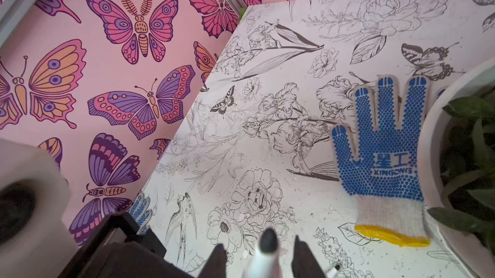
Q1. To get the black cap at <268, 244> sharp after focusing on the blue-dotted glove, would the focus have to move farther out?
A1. no

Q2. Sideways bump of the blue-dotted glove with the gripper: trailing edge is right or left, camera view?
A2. left

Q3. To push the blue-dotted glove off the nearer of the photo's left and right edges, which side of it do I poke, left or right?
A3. left

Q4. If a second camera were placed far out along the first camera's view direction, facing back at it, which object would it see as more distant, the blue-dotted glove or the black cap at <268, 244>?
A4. the black cap

